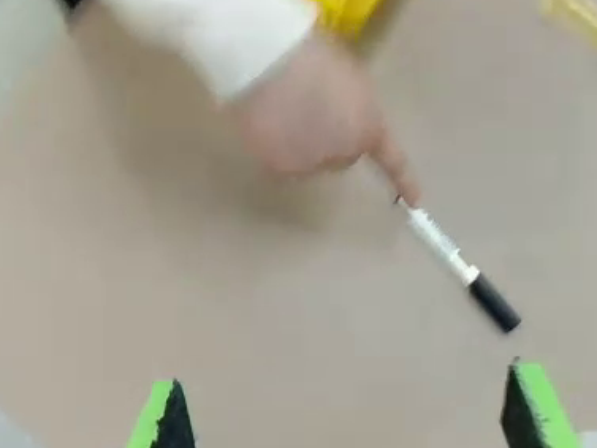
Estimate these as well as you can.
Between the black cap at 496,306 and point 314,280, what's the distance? roughly 140 millimeters
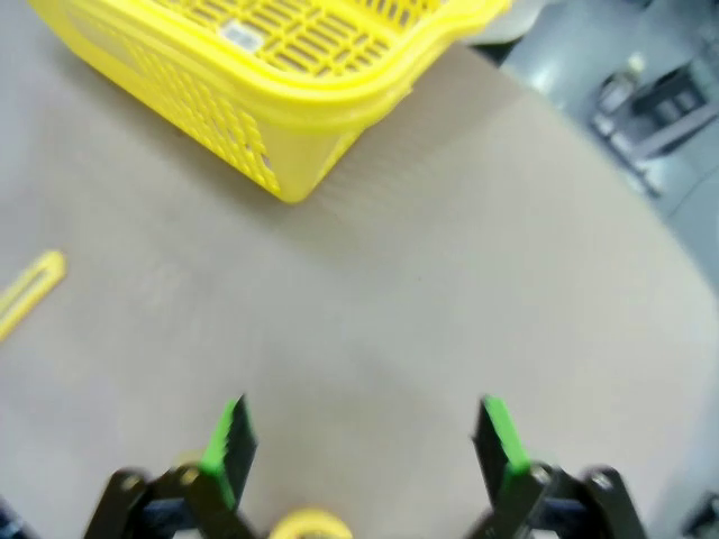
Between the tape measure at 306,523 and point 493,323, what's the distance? roughly 198 millimeters
